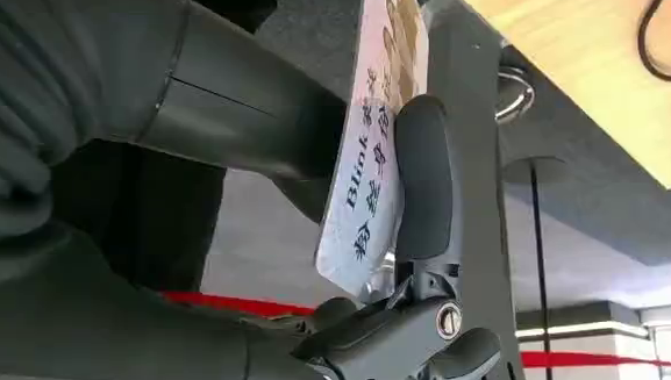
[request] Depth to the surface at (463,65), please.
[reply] 131 centimeters
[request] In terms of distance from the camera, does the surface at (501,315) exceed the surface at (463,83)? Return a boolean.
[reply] False
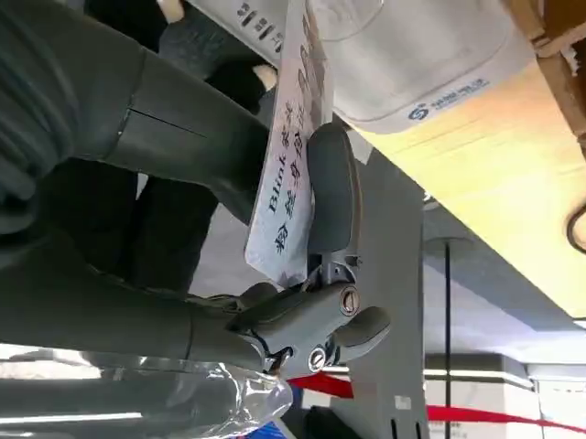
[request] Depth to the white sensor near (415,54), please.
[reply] 15 centimeters
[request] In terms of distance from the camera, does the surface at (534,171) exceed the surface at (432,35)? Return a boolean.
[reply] True
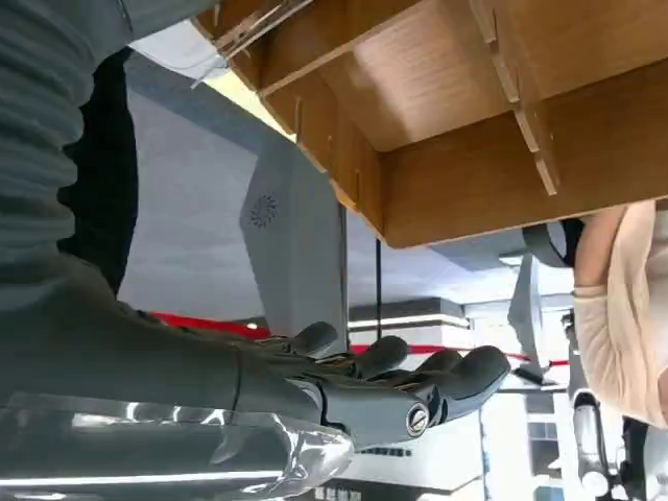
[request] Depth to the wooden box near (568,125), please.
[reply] 21 centimeters
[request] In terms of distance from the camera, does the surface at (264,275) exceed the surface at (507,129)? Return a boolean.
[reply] True
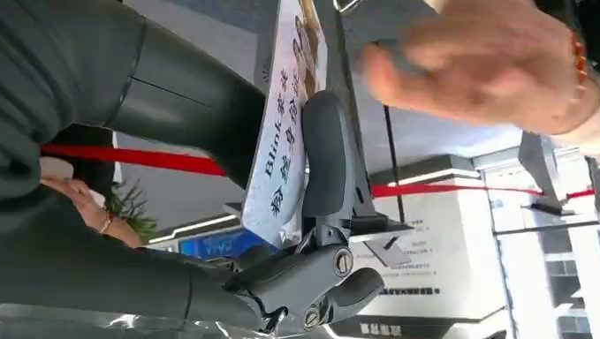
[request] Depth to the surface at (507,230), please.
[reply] 509 centimeters
